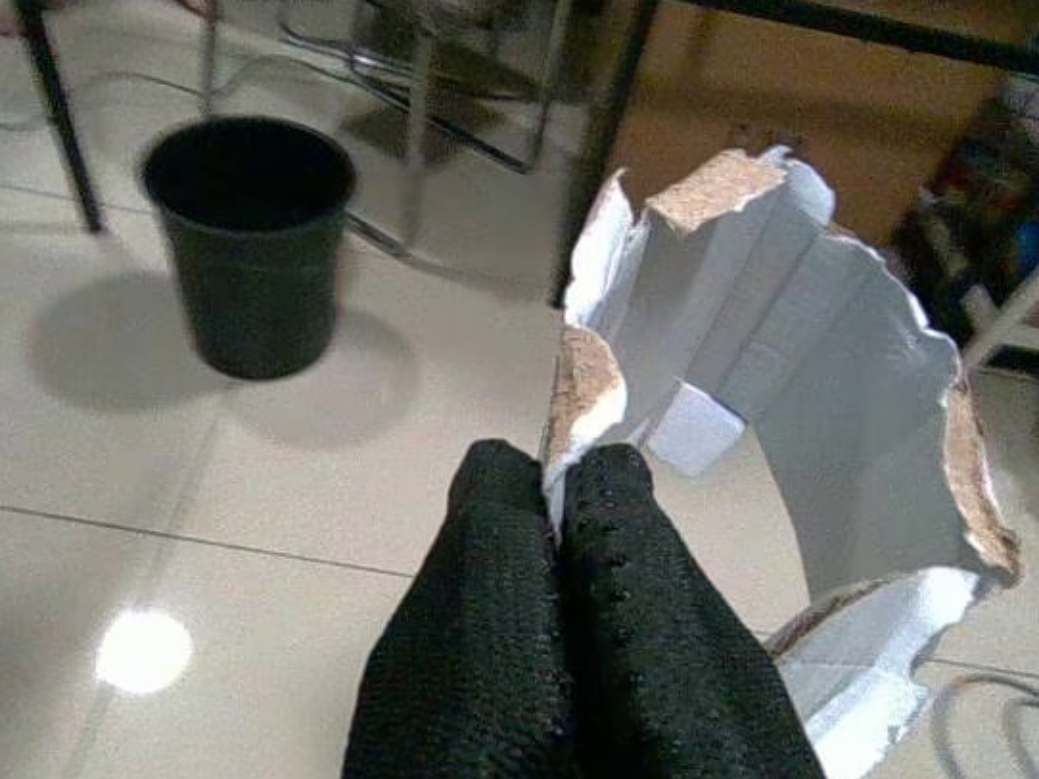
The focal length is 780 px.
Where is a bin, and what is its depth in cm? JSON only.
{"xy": [253, 242], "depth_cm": 82.3}
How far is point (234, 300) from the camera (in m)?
0.887
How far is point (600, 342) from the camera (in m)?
0.093
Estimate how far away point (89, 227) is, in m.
1.124
